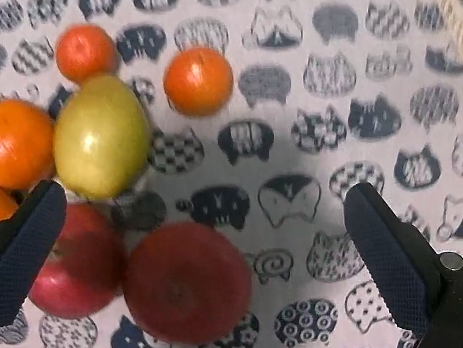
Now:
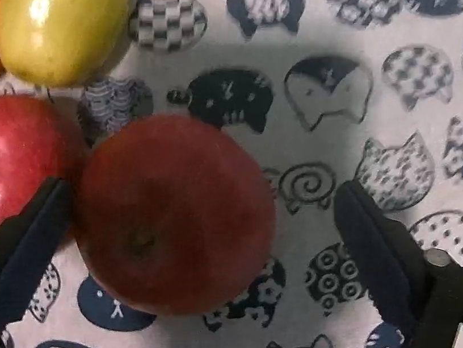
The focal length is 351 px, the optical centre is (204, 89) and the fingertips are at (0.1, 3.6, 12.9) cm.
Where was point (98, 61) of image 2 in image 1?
[130, 183]
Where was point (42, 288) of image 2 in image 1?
[83, 336]
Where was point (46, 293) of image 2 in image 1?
[86, 340]
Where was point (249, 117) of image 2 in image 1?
[233, 220]
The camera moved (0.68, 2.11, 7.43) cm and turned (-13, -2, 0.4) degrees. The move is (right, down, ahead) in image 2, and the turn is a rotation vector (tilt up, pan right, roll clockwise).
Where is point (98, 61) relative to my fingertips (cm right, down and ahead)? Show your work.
Same point in image 1: (130, 183)
Lens distortion: small
With the camera's turn undone = (130, 183) rotated by (13, 2, -0.4) degrees = (145, 101)
Disparity in x = 145 − 98 = 47 px
Pixels from centre = 145 − 204 = -59 px
Depth = (focal length × move right − pixels from centre × move ahead) ÷ disparity = (351 × 0.68 − (-59) × 7.43) ÷ 47 = (238.68 − (-438.37)) ÷ 47 = 677.05 ÷ 47 = 14.4 cm
Right of the camera ≈ -4.5 cm
Down from the camera ≈ -1.2 cm
From the fingertips = (right, down, depth) − fingertips = (-4.5, -1.2, 14.4) − (0.1, 3.6, 12.9) = (-4.6, -4.8, 1.5) cm
Between the fingers? no
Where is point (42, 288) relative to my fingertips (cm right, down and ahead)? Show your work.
Same point in image 1: (83, 336)
Lens distortion: large, but it has little effect on this depth
With the camera's turn undone = (83, 336) rotated by (13, 2, -0.4) degrees = (111, 231)
Disparity in x = 111 − 42 = 69 px
Pixels from centre = 111 − 204 = -93 px
Depth = (focal length × move right − pixels from centre × move ahead) ÷ disparity = (351 × 0.68 − (-93) × 7.43) ÷ 69 = (238.68 − (-690.99)) ÷ 69 = 929.67 ÷ 69 = 13.5 cm
Right of the camera ≈ -7.7 cm
Down from the camera ≈ 9.5 cm
From the fingertips = (right, down, depth) − fingertips = (-7.7, 9.5, 13.5) − (0.1, 3.6, 12.9) = (-7.8, 5.9, 0.6) cm
Between the fingers? no
